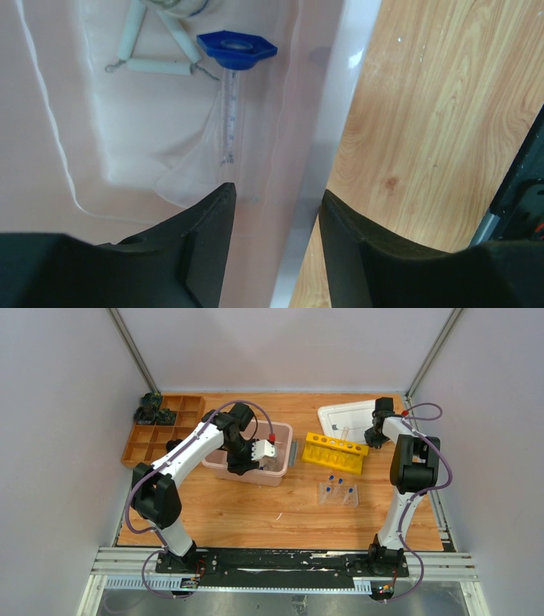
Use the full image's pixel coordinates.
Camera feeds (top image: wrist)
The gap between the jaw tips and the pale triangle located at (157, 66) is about 158 mm.
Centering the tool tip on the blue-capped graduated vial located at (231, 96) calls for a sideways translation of 41 mm left.
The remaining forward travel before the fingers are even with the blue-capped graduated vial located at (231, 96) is 115 mm.
